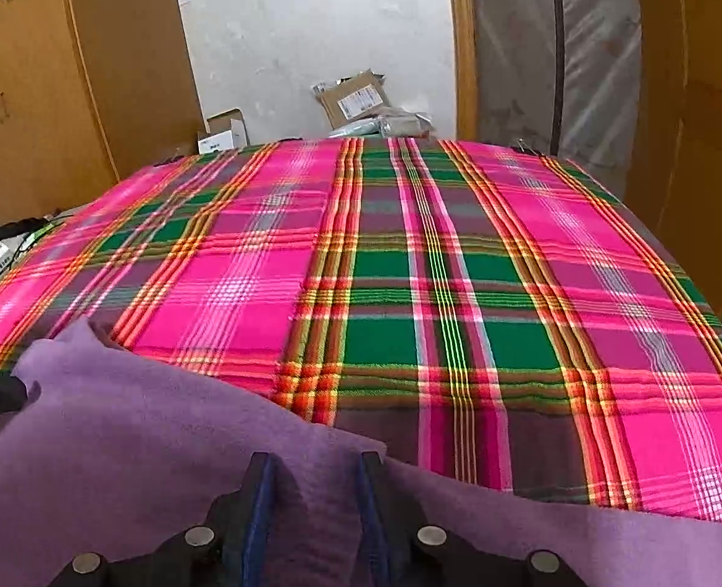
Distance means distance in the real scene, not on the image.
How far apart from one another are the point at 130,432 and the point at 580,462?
0.20 metres

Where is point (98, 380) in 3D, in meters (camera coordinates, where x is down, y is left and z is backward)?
(0.038, 0.130, -0.152)

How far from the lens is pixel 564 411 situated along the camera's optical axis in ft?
0.51

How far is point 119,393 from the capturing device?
145mm

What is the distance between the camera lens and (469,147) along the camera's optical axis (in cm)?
51.9

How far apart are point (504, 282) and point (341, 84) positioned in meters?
1.12

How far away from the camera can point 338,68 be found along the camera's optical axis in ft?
3.84

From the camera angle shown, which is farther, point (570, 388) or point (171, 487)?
point (570, 388)

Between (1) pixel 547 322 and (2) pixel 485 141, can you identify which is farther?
(2) pixel 485 141

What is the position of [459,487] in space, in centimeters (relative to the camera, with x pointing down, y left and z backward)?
(6.4, -3.6, -11.5)

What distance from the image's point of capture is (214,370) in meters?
0.18

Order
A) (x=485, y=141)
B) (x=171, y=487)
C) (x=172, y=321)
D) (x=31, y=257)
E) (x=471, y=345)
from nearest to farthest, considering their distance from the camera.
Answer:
(x=171, y=487), (x=471, y=345), (x=172, y=321), (x=31, y=257), (x=485, y=141)

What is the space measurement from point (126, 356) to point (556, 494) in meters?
0.20

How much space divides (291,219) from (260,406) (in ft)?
0.72

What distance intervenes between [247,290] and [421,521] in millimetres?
192

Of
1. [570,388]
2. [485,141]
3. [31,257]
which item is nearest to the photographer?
[570,388]

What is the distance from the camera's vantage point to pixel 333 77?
46.86 inches

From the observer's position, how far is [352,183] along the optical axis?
1.279 feet

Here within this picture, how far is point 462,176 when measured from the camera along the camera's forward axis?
0.41 m

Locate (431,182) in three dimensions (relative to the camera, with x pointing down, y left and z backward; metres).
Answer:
(-0.120, -0.076, -0.389)

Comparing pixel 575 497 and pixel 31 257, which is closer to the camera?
pixel 575 497

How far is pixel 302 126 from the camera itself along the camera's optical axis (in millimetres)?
1316

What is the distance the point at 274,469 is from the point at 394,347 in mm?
97
